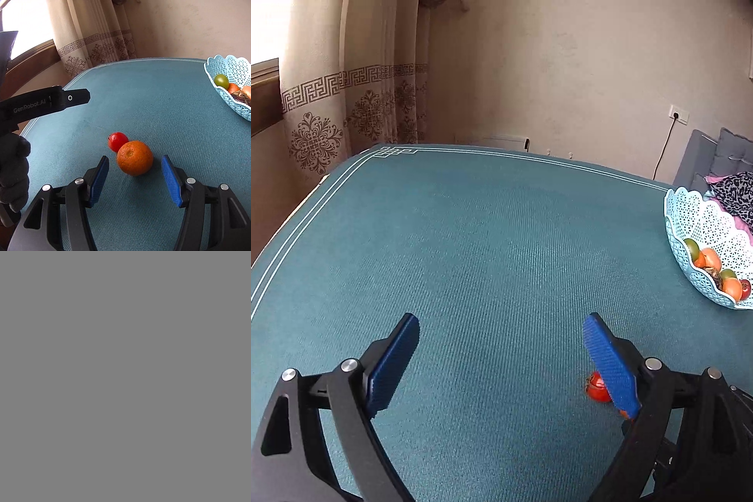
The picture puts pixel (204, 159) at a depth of 11.4 centimeters.
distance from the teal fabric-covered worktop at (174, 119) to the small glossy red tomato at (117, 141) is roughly 9.3 centimeters
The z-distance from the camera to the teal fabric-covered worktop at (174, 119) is 17.0 centimeters.
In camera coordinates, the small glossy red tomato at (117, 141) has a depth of 14.6 centimeters.
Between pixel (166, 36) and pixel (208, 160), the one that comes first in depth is pixel (208, 160).
